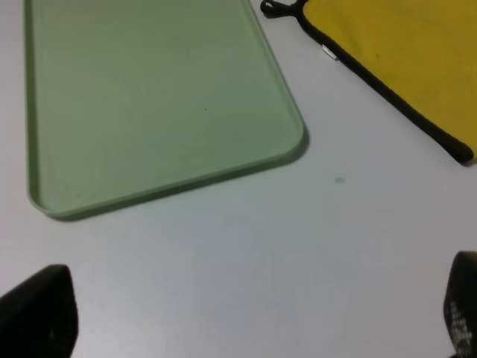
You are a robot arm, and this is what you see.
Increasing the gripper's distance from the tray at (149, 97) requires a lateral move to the right.
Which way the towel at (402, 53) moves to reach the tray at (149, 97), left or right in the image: left.
